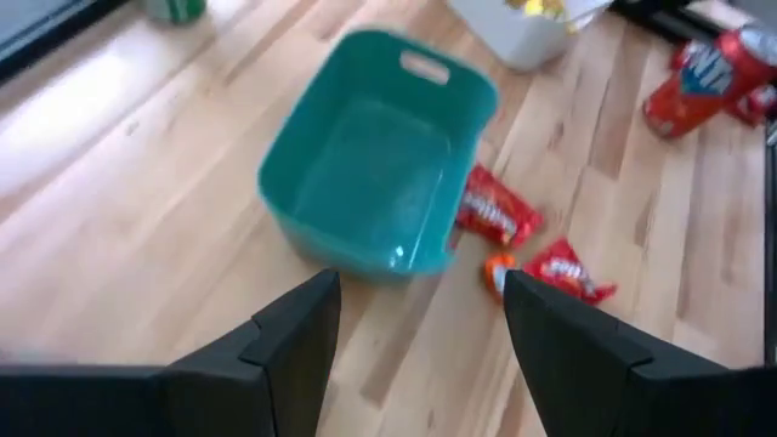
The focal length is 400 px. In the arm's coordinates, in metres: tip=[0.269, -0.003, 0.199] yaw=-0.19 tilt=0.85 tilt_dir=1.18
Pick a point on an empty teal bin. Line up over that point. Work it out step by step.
Empty teal bin: at (369, 158)
Where the gripper would land: (345, 377)
Offset right in the image ≈ 0.012 m
Offset up in the image ≈ 0.194 m
Image right, in the arm's axes = (cos(yaw), sin(yaw)) = (cos(-0.19), sin(-0.19)) = (0.982, -0.189)
Image up, in the arm's axes = (-sin(yaw), cos(yaw)) = (0.189, 0.982)
Move = offset right * image right + offset up * image up = 0.012 * (0.982, -0.189) + 0.194 * (0.189, 0.982) = (0.048, 0.188) m
New position = tip + move = (0.269, -0.003) + (0.048, 0.188) = (0.317, 0.185) m
Distance to move = sqrt(0.048^2 + 0.188^2) = 0.194 m
Lined up before moving (within 0.02 m)? 0.194 >= 0.02, so no
